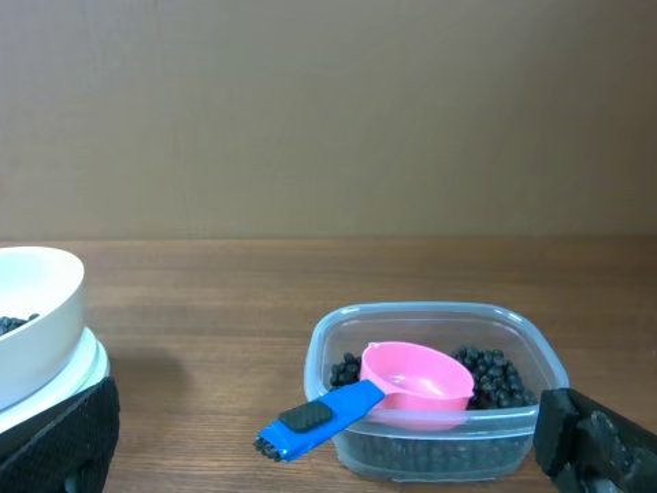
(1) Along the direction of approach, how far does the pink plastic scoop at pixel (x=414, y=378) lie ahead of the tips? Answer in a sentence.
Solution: The fingertips would come level with the pink plastic scoop at pixel (x=414, y=378) after a forward move of 18.2 cm.
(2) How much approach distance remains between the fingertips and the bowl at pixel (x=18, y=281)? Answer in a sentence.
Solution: Along where the gripper points, the separation between its tips and the bowl at pixel (x=18, y=281) is 26.9 cm.
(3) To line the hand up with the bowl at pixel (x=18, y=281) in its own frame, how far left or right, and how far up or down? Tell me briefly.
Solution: Shift 28.4 cm left and 12.0 cm down.
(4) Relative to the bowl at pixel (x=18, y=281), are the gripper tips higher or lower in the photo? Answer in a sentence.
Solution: The gripper tips are lower in the photo.
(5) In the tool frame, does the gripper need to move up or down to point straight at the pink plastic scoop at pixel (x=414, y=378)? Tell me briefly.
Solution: The gripper should go down.
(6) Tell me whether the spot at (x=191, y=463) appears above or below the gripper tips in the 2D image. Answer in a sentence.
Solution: In the 2D image, the spot at (x=191, y=463) is below the gripper tips.
